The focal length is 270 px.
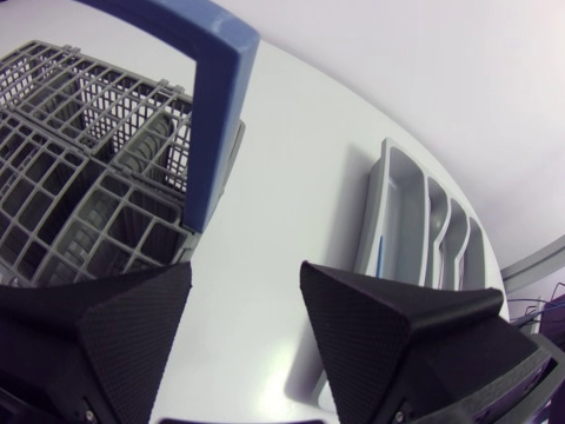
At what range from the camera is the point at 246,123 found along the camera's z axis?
0.342m

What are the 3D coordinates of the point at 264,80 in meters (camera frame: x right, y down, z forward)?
(-0.026, -0.218, 0.407)

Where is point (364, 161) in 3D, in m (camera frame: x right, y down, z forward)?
(0.134, -0.079, 0.416)

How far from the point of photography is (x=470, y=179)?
0.612 meters

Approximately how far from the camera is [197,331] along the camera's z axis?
204 mm

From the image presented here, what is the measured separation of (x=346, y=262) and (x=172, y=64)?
1.227 ft

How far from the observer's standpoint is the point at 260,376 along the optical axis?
0.684 feet

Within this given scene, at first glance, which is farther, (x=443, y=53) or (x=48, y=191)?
(x=443, y=53)

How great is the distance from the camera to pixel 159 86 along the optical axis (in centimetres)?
15.3

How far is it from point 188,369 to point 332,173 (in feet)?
0.972

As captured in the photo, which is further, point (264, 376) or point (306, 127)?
point (306, 127)

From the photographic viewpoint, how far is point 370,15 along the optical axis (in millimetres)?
399

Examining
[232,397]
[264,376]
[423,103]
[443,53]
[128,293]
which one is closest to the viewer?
[128,293]

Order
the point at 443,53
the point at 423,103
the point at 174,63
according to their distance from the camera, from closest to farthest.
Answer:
the point at 174,63 < the point at 443,53 < the point at 423,103

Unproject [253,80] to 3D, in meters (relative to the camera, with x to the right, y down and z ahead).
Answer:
(-0.042, -0.212, 0.395)

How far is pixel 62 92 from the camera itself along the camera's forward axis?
4.63 inches

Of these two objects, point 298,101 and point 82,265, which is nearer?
point 82,265

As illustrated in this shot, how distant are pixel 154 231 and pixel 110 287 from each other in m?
0.066

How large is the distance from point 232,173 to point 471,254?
17.71 inches

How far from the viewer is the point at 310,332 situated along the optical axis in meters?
0.248

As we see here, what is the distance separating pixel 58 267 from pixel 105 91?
0.119 meters

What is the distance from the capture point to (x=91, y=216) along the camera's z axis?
0.109 m

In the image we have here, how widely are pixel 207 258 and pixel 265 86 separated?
298 millimetres
